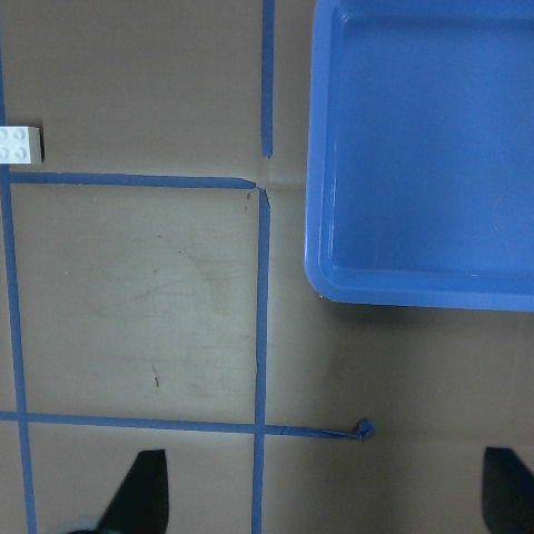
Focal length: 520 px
Input: Find the offset of the blue tray seen at <474, 172> from the fingertip point, expressed in the gripper frame. [centimeters]
Output: Right by 15.0 cm, up by 10.8 cm and forward by 31.1 cm.
